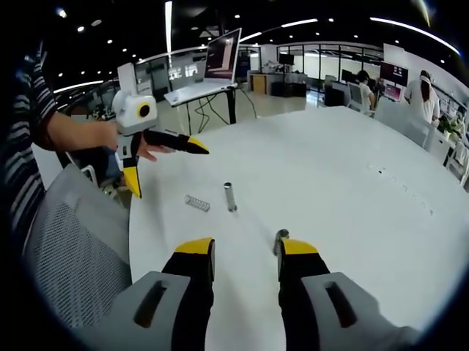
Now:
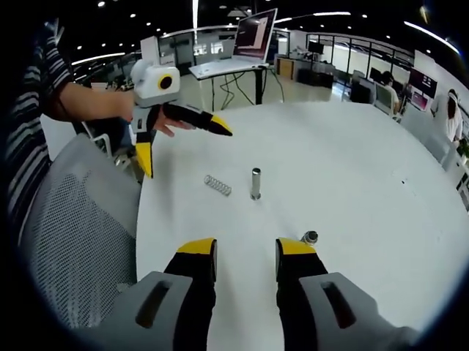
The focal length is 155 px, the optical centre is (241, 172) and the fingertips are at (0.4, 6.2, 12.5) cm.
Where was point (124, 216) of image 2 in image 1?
[116, 241]
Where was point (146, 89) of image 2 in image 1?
[128, 118]
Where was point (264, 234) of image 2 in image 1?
[244, 242]
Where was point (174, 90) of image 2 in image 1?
[153, 117]
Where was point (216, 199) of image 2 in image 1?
[197, 216]
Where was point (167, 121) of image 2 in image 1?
[149, 147]
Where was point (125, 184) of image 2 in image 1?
[114, 210]
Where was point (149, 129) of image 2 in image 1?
[133, 154]
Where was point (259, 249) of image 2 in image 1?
[241, 256]
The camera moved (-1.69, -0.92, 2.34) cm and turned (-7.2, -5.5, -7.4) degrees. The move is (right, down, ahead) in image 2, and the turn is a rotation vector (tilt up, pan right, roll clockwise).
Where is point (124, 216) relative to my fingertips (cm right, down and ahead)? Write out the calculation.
Same point in image 1: (116, 241)
Lens distortion: too large to triangulate
Depth by eye ≈ 20.2 cm
Right of the camera ≈ -20.0 cm
Down from the camera ≈ 7.5 cm
Offset = (right, down, depth) − fingertips = (-20.0, 7.5, 20.2) − (0.4, 6.2, 12.5) = (-20.4, 1.3, 7.7) cm
Would closing now pinch that exact spot? no
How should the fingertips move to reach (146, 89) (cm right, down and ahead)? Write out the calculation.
Same point in image 1: (128, 118)
Lens distortion: too large to triangulate
Depth by eye ≈ 17.0 cm
Right of the camera ≈ -13.6 cm
Down from the camera ≈ -12.0 cm
Offset = (right, down, depth) − fingertips = (-13.6, -12.0, 17.0) − (0.4, 6.2, 12.5) = (-14.0, -18.2, 4.5) cm
Would closing now pinch that exact spot? no
